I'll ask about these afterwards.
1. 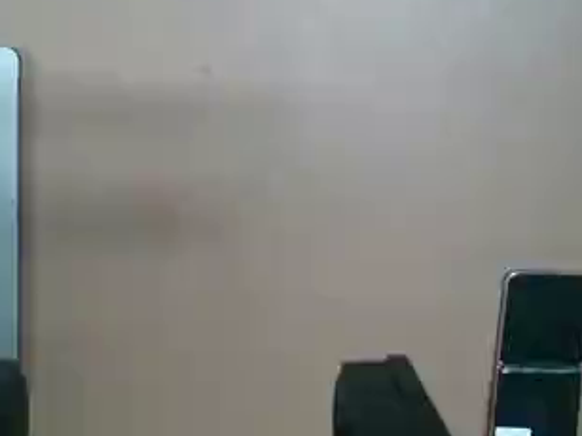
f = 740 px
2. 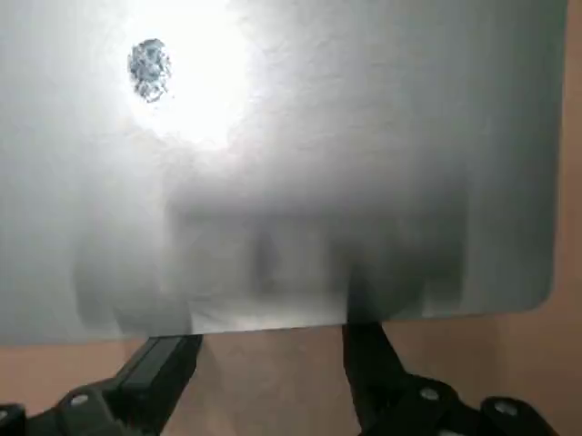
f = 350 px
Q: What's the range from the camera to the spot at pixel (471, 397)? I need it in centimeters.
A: 20.9 cm
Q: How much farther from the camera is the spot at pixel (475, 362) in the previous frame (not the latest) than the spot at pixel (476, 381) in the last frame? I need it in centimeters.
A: 45.4 cm
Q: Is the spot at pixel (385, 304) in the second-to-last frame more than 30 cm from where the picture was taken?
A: Yes
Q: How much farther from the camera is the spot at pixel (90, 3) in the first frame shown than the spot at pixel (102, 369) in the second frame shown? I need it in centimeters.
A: 35.5 cm
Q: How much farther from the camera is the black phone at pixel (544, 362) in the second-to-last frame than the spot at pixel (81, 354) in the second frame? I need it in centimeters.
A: 46.8 cm
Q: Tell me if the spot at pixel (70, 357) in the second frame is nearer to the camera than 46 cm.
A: Yes
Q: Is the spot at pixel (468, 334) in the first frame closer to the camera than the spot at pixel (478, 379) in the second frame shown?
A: No
